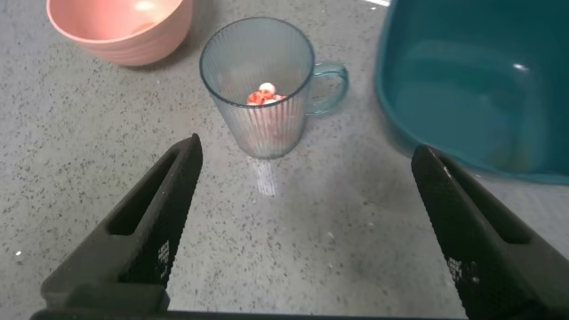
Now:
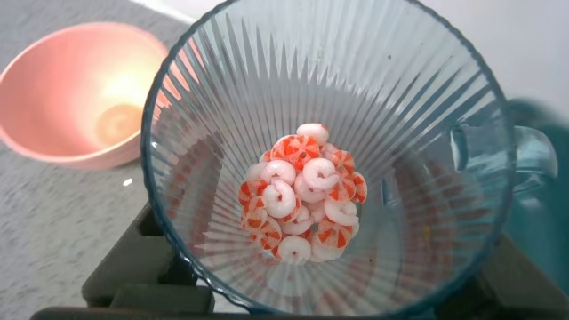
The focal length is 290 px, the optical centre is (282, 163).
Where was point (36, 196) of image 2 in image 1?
[86, 97]
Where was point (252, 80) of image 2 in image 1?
out of view
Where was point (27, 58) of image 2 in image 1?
out of view
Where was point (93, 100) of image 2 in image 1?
[124, 20]
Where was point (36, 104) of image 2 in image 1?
[80, 16]
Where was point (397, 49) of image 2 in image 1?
out of view
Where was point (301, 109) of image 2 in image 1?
out of view
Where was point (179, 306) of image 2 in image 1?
on the gripper
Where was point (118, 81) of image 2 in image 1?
[144, 1]
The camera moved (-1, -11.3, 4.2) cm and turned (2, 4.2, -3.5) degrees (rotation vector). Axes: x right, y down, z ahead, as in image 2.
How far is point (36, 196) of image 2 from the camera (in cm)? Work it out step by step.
In image 1: (86, 97)
Lens distortion: small
Corrected for the turn = (86, 97) rotated by (-2, -4.2, 3.5) degrees = (60, 91)
Disparity in y = 91 − 196 = -105 px
Pixels from centre = 91 − 163 = -72 px
Depth = (focal length × move down − pixels from centre × move ahead) ÷ disparity = (290 × (-11.3) − (-72) × 4.2) ÷ (-105) = (-3277 − (-302.4)) ÷ (-105) = -2974.6 ÷ (-105) = 28.3 cm
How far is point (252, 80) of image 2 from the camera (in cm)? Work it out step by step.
In image 1: out of view, so can't triangulate
Depth ≈ 12.0 cm
